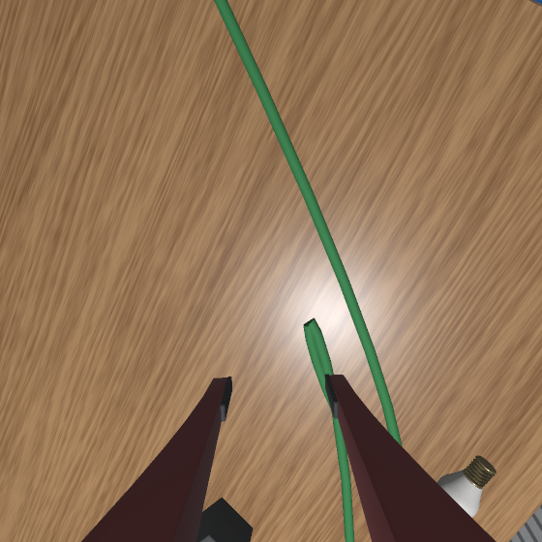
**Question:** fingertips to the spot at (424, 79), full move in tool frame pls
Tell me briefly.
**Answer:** 7.1 centimetres right, 12.5 centimetres up and 6.4 centimetres forward, gripper frame.

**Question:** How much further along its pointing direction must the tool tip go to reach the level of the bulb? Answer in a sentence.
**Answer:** The bulb is 5.4 centimetres ahead.

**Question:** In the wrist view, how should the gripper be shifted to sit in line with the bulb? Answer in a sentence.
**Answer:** That's 10.4 centimetres right and 8.3 centimetres down.

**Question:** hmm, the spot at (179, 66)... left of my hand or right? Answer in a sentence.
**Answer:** That's left.

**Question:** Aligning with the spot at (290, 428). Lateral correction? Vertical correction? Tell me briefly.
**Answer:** 0.9 centimetres right and 6.8 centimetres down.

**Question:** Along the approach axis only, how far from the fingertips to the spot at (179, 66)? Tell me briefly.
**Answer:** Approx. 8.0 centimetres.

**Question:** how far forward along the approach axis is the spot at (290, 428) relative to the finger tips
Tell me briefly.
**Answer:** 8.3 centimetres from the fingertips.

